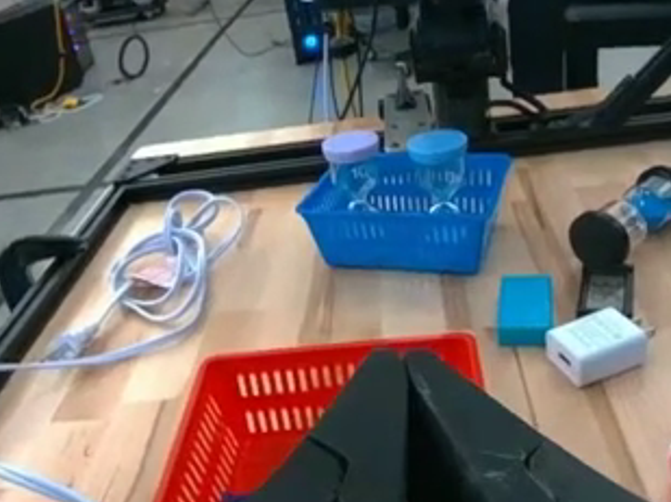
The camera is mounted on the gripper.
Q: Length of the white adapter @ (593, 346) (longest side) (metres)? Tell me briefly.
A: Roughly 0.055 meters at its longest.
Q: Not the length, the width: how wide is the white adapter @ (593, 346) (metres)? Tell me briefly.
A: Roughly 0.037 meters.
